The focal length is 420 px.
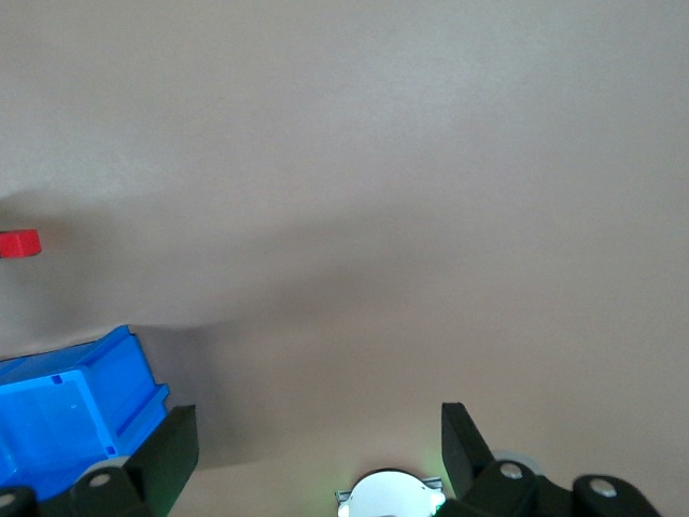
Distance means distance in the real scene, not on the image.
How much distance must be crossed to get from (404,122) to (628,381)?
52.2 centimetres

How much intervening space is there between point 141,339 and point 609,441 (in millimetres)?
777

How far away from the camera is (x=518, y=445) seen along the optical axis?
68.1 centimetres

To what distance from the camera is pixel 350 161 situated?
22.66 inches

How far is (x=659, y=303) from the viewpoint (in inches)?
23.58

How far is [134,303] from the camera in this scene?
65.9cm

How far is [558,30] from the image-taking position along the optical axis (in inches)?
20.24

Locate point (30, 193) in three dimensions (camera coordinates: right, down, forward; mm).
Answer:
(-476, -101, 621)

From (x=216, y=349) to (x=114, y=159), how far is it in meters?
0.32

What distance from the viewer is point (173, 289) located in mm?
648

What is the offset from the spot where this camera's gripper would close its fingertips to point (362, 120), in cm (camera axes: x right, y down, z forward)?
(3.1, -24.8, 39.6)

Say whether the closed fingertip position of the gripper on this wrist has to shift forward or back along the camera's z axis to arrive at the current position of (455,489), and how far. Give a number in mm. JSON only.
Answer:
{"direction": "back", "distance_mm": 36}

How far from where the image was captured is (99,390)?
1.837 ft

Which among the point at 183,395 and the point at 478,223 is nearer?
the point at 478,223

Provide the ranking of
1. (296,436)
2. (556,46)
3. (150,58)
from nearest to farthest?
(556,46) → (150,58) → (296,436)

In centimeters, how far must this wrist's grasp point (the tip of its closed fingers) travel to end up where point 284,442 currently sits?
61.1

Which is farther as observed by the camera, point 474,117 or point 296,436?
point 296,436

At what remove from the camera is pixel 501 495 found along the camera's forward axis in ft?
0.31

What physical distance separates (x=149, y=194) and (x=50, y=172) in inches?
5.99

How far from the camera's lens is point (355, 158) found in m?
0.57

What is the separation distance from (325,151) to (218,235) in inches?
7.98

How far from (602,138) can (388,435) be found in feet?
1.79

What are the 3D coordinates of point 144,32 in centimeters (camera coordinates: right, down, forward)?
(-26.9, -30.2, 54.8)

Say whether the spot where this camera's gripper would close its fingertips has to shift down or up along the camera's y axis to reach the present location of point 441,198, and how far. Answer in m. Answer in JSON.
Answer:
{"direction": "up", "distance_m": 0.145}

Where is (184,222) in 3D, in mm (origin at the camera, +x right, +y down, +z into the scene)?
(-241, -56, 616)

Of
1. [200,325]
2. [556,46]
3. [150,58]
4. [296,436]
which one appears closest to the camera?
[556,46]

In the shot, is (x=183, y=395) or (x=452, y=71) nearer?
(x=452, y=71)
